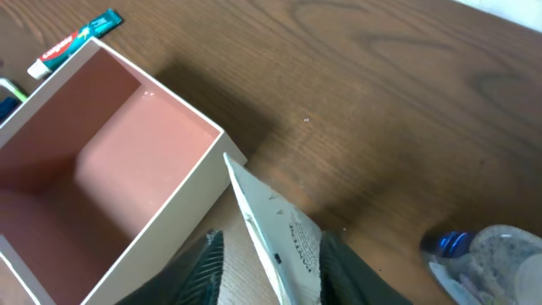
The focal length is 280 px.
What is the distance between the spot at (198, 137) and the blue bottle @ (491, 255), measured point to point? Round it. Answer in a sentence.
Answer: The distance is about 29cm.
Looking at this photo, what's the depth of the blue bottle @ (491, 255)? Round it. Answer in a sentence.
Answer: The blue bottle @ (491, 255) sits about 17cm away.
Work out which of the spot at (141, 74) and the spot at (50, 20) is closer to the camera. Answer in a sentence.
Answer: It's the spot at (141, 74).
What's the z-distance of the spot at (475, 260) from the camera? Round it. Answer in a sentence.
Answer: It's about 17cm away.
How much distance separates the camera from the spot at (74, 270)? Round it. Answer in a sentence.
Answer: It's 27cm away.
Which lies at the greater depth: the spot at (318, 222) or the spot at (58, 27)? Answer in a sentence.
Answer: The spot at (58, 27) is further.
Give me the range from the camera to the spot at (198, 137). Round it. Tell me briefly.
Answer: 33cm or so.
